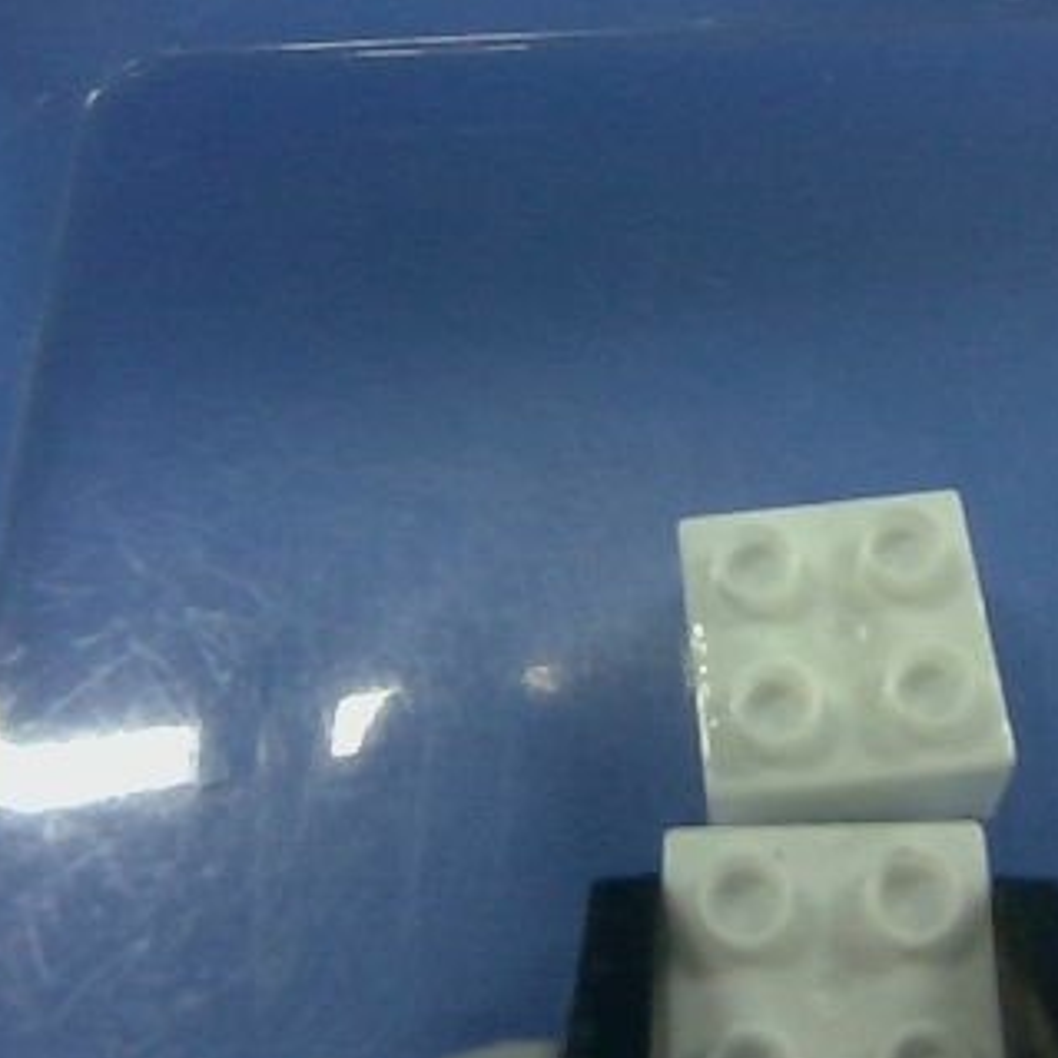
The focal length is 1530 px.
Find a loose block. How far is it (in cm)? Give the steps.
Position in the image: (840, 651)
Opposite edges: (691, 685), (994, 651)
Apparent span = sqrt((994 - 691)^2 + (685 - 651)^2) = 305 px
True span: about 3.2 cm
Depth = focal length * true span / apparent span = 1530 * 3.2 / 305 = 16.1 cm
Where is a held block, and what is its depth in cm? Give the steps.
Position in the image: (834, 1003)
Opposite edges: (654, 1018), (996, 1003)
Apparent span = sqrt((996 - 654)^2 + (1018 - 1003)^2) = 342 px
True span: about 3.0 cm
Depth = focal length * true span / apparent span = 1530 * 3.0 / 342 = 13.4 cm
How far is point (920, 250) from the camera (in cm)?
21.6
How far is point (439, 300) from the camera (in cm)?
21.1
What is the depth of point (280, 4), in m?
0.229
